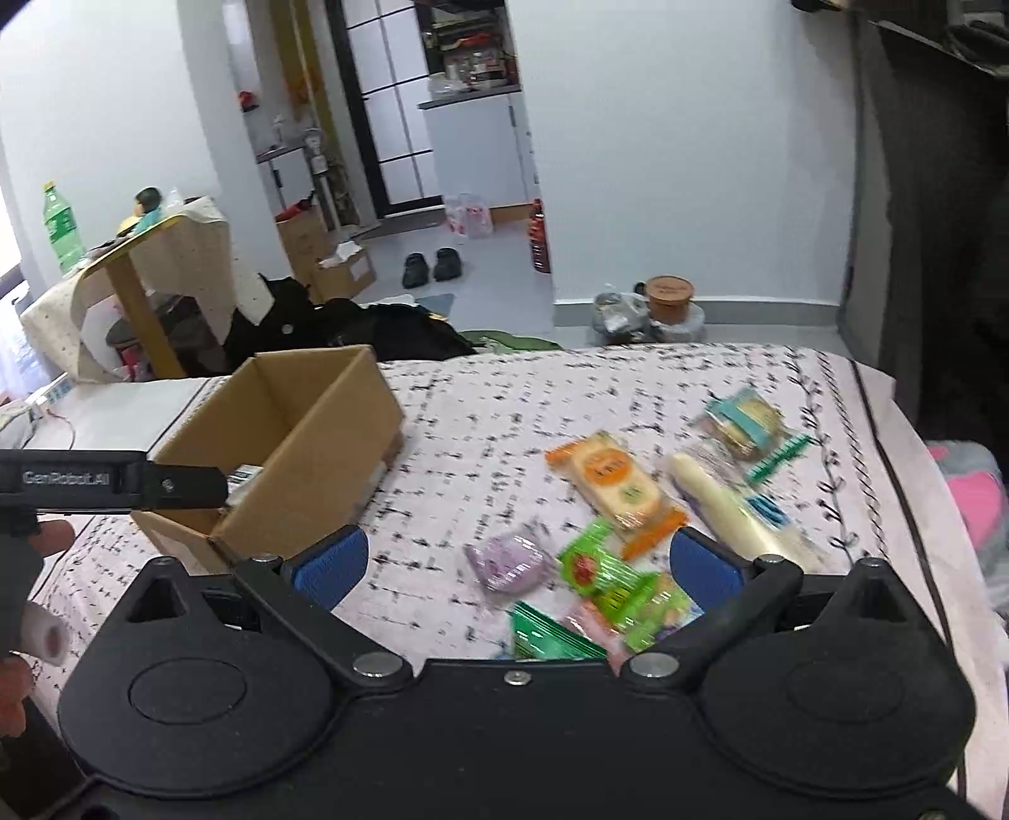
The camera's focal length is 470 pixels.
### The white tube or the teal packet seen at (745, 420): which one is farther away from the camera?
teal packet

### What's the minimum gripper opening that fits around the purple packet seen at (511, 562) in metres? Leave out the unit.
0.048

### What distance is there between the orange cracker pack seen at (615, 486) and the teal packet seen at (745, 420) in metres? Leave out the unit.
0.111

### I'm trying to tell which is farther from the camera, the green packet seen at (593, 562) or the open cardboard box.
open cardboard box

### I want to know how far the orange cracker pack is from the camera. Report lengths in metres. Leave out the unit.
0.290

